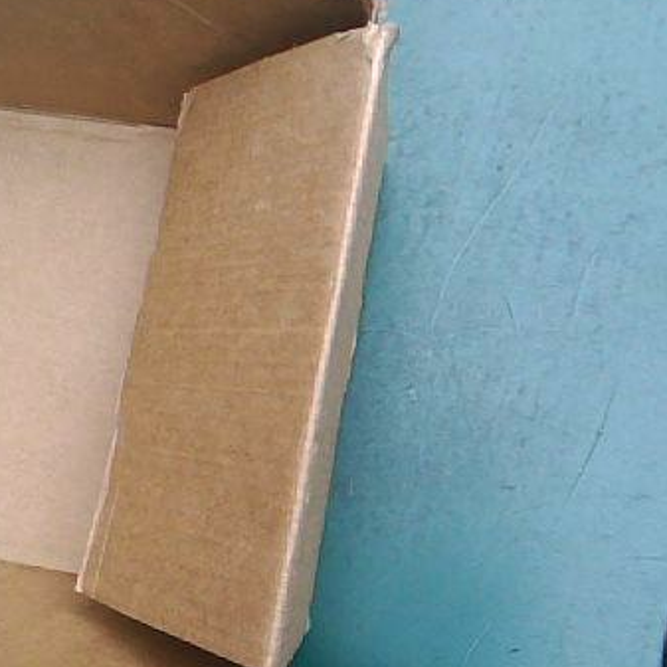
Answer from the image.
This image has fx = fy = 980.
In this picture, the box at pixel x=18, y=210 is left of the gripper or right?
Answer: Measured against the claw, the box at pixel x=18, y=210 lies left.
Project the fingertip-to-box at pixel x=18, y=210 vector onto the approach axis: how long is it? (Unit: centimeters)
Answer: Counting only the direction the gripper points, the box at pixel x=18, y=210 is ahead of the jaw tips by 28.7 cm.
